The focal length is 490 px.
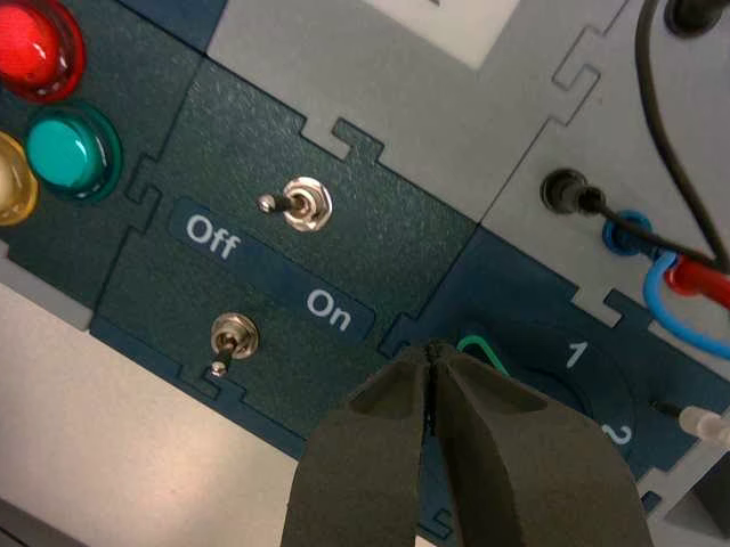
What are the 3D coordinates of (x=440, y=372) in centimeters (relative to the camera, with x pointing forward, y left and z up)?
(11.7, -1.9, -2.4)

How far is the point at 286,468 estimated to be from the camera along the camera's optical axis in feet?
0.956

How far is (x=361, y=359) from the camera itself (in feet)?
0.549

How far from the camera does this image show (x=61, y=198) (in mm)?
172

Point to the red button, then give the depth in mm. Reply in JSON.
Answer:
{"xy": [24, 47], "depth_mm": 153}

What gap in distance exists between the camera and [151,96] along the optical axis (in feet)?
0.521

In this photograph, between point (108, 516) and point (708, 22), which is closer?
point (708, 22)

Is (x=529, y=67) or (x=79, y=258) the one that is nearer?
(x=529, y=67)

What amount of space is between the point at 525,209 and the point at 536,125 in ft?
0.081

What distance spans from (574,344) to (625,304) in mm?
20

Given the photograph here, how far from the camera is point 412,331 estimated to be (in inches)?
6.35

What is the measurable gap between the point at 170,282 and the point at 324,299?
0.055 metres

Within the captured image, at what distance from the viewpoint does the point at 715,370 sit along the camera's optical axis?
0.145 metres

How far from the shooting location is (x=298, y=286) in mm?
165

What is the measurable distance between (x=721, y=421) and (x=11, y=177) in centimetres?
23.0

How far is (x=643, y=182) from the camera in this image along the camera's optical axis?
0.448ft

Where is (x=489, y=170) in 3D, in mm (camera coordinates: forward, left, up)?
(144, -38, 31)
